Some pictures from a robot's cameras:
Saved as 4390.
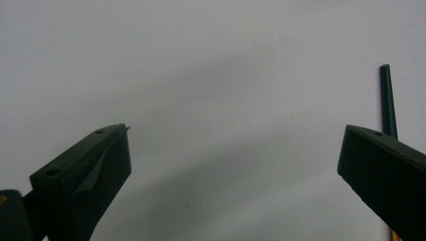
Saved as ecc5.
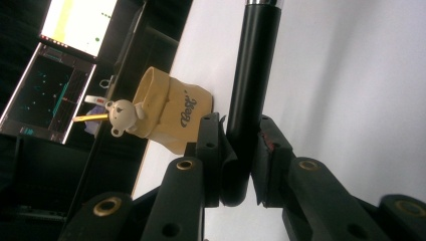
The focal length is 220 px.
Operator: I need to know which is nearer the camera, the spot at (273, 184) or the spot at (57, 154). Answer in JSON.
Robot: {"result": "spot at (273, 184)"}
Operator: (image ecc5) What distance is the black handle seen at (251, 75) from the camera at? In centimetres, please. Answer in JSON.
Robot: {"result_cm": 8.2}
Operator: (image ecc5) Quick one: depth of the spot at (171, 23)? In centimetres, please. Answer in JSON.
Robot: {"result_cm": 199.8}
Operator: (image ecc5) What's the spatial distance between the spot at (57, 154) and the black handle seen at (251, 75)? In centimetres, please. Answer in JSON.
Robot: {"result_cm": 180.2}
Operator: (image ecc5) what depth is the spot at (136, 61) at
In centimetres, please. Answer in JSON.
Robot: {"result_cm": 168.6}
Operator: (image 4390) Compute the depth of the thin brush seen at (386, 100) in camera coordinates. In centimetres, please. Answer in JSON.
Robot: {"result_cm": 15.8}
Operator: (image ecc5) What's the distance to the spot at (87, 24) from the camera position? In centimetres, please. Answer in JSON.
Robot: {"result_cm": 150.6}
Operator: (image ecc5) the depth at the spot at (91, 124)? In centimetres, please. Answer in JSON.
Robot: {"result_cm": 118.9}
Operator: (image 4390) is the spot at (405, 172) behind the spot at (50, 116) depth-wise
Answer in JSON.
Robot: {"result": false}
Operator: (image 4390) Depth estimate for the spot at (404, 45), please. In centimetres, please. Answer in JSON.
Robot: {"result_cm": 17.3}
